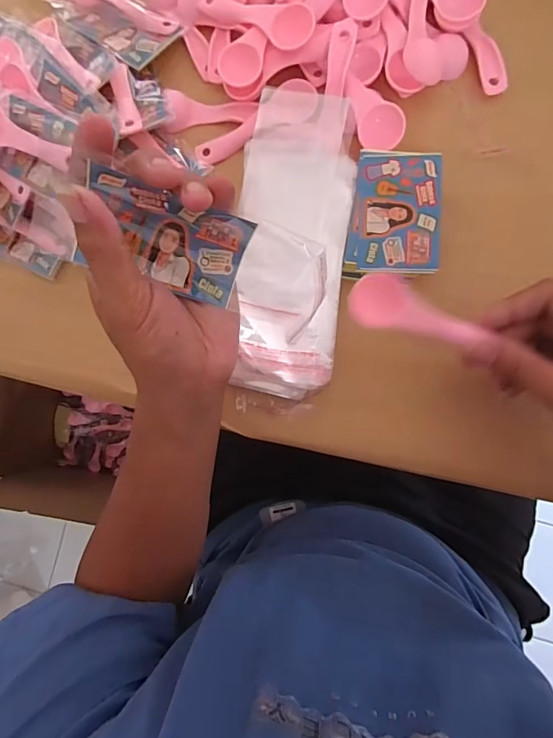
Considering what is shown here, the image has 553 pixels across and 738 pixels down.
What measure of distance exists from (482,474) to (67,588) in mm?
348

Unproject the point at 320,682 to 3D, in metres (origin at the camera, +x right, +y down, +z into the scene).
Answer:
(0.026, 0.187, 0.256)

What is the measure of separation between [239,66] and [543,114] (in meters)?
0.250

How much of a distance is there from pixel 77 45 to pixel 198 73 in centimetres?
11.2

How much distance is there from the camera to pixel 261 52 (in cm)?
34.9

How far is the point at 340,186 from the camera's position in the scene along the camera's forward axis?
13.50 inches

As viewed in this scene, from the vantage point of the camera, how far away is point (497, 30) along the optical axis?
36.2 centimetres

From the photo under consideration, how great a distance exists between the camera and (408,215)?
333 mm

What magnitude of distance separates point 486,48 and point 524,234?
0.498 feet

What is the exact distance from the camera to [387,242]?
334 mm

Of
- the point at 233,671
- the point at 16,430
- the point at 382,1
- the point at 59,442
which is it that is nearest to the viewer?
the point at 233,671

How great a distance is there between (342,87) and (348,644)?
1.373ft

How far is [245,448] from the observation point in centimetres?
60.5

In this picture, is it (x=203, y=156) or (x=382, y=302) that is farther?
(x=203, y=156)

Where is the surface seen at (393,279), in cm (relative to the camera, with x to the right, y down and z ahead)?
(7.7, -5.9, 28.2)

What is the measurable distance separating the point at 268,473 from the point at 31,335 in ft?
1.135

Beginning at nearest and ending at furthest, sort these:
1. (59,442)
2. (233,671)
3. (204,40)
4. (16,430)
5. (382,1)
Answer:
(233,671), (382,1), (204,40), (16,430), (59,442)

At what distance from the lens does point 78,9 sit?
1.261 feet

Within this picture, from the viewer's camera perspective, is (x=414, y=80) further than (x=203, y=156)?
No

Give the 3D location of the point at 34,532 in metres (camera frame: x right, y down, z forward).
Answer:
(-0.742, 0.501, 1.318)

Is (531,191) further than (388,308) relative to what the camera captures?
Yes

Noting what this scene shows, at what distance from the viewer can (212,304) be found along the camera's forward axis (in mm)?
268

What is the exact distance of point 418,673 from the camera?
10.89 inches
